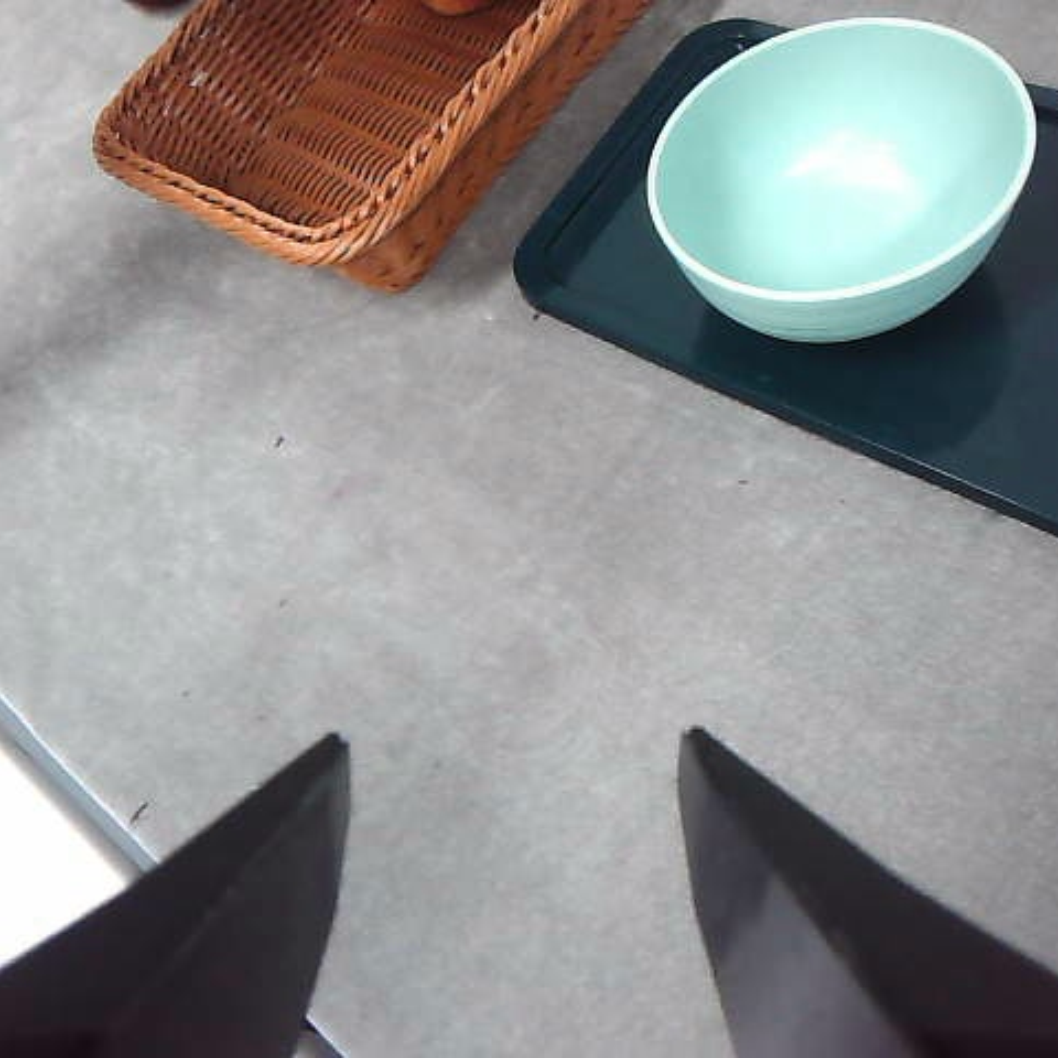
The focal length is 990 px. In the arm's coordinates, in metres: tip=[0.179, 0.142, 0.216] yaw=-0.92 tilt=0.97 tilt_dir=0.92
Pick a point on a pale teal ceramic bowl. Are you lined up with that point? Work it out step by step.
Pale teal ceramic bowl: at (836, 177)
Where the gripper would land if lowered vertically: (752, 974)
Offset right in the image ~ 0.067 m
Offset up in the image ~ 0.273 m
Image right, in the arm's axes = (cos(yaw), sin(yaw)) = (cos(-0.92), sin(-0.92)) = (0.606, -0.796)
Image up, in the arm's axes = (-sin(yaw), cos(yaw)) = (0.796, 0.606)
Move = offset right * image right + offset up * image up = 0.067 * (0.606, -0.796) + 0.273 * (0.796, 0.606) = (0.258, 0.112) m
Goal = tip + move = (0.179, 0.142) + (0.258, 0.112) = (0.437, 0.254) m
Distance to move = sqrt(0.258**2 + 0.112**2) = 0.281 m
Lined up (within 0.02 m)? 0.281 >= 0.02, so no
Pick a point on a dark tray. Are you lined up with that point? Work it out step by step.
Dark tray: at (1037, 395)
Where the gripper would land if lowered vertically: (752, 974)
Offset right in the image ~ 0.112 m
Offset up in the image ~ 0.169 m
Image right, in the arm's axes = (cos(yaw), sin(yaw)) = (cos(-0.92), sin(-0.92)) = (0.606, -0.796)
Image up, in the arm's axes = (-sin(yaw), cos(yaw)) = (0.796, 0.606)
Move = offset right * image right + offset up * image up = 0.112 * (0.606, -0.796) + 0.169 * (0.796, 0.606) = (0.202, 0.013) m
Goal = tip + move = (0.179, 0.142) + (0.202, 0.013) = (0.381, 0.155) m
Distance to move = sqrt(0.202**2 + 0.013**2) = 0.202 m
Lined up (within 0.02 m)? 0.202 >= 0.02, so no
